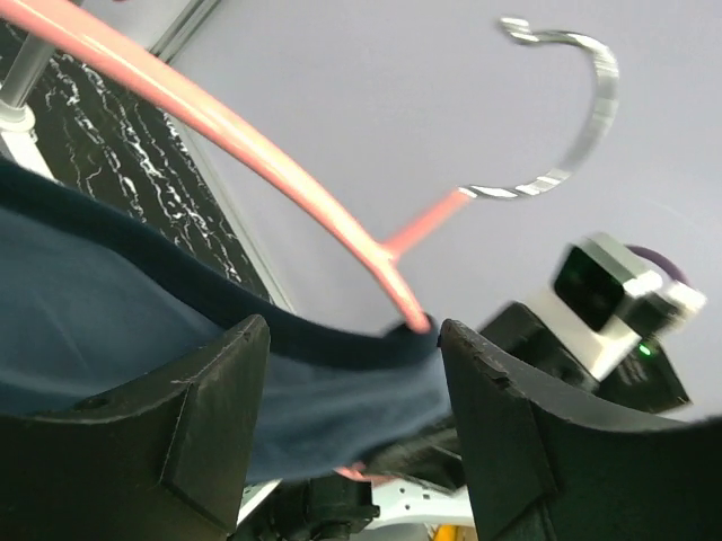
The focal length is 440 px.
| the pink bar near (56, 21) offset left or right | left: 55 millimeters |
| end effector to the pink bar near (56, 21) axial | 6 millimeters |
